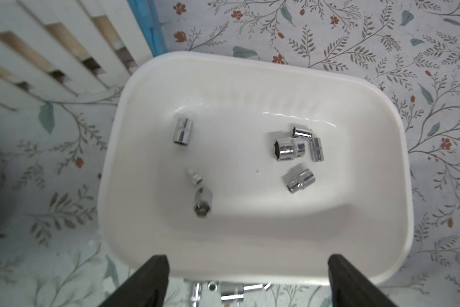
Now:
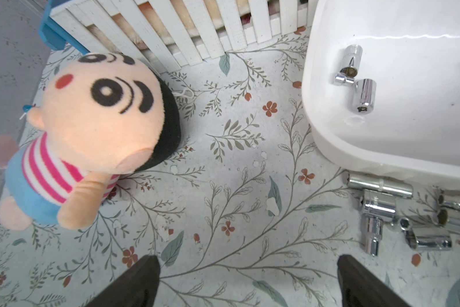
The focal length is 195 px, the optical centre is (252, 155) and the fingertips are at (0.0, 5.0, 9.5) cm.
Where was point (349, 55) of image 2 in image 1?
[179, 128]
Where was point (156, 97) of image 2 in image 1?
out of view
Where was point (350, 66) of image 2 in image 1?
[180, 140]
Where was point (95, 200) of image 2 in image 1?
out of view
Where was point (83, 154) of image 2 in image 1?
out of view
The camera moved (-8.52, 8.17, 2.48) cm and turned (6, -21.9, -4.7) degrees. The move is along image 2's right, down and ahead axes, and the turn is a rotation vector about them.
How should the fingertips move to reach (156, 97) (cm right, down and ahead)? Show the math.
In image 1: out of view, so can't triangulate
Estimated depth ≈ 16.7 cm
Right of the camera ≈ -8.2 cm
Down from the camera ≈ -4.6 cm
Offset = (right, down, depth) − fingertips = (-8.2, -4.6, 16.7) − (0.0, 5.0, 9.5) = (-8.2, -9.6, 7.2) cm
Would the fingertips close on that exact spot? no
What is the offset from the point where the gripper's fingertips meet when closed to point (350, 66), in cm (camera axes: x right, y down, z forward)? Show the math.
In image 1: (180, 140)
Lens distortion: small
Corrected for the turn = (180, 140) rotated by (-6, 21.9, 4.7) degrees = (258, 158)
Disparity in x = 258 − 350 = -92 px
Pixels from centre = 258 − 252 = 6 px
Depth = (focal length × move right − pixels from centre × move ahead) / disparity = (195 × (-8.52) − 6 × 2.48) / (-92) = (-1661.4 − 14.88) / (-92) = -1676.28 / (-92) = 18.2 cm
Right of the camera ≈ 9.2 cm
Down from the camera ≈ -7.8 cm
Offset = (right, down, depth) − fingertips = (9.2, -7.8, 18.2) − (0.0, 5.0, 9.5) = (9.2, -12.8, 8.7) cm
Would the fingertips close on that exact spot? no
